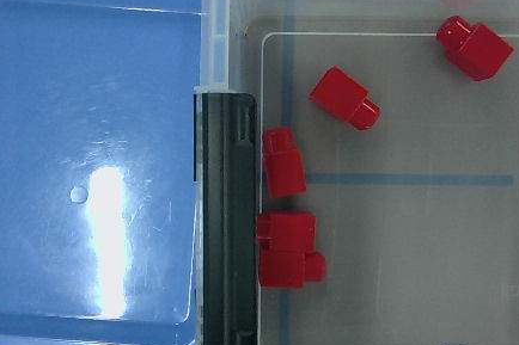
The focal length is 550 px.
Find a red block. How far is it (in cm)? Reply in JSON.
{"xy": [476, 49], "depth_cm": 46.4}
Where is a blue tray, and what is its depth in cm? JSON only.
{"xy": [54, 234], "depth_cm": 50.4}
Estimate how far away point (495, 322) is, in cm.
50.7
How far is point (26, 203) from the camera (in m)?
0.503
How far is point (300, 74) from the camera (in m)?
0.495
